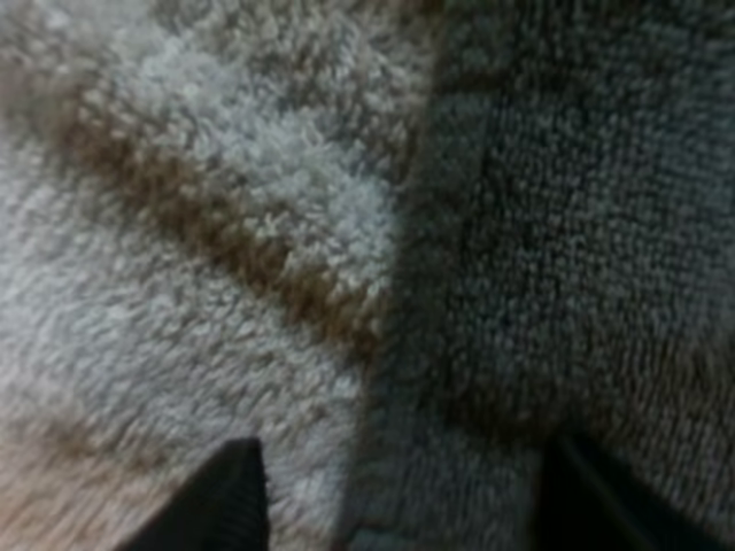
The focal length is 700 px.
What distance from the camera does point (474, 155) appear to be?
0.119 m

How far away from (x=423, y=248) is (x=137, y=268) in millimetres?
50

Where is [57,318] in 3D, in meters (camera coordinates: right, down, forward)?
(-0.056, 0.006, 0.124)

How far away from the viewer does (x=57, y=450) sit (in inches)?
5.13

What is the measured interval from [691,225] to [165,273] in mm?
92

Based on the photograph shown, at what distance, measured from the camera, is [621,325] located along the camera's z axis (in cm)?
12.5

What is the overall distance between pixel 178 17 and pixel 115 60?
12 mm

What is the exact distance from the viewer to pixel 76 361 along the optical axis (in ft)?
0.414

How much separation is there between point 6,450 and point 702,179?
0.132 meters

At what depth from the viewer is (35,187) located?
0.385 ft

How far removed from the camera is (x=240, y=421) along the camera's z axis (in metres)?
0.130

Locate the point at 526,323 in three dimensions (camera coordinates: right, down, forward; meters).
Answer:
(0.027, 0.007, 0.125)

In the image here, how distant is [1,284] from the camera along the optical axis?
120mm

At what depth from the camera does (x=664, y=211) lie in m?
0.121

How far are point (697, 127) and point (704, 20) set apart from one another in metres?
0.017

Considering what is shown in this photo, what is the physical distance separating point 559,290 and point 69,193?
0.086 metres

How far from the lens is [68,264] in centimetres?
12.1

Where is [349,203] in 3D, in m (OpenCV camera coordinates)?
(-0.004, -0.014, 0.120)
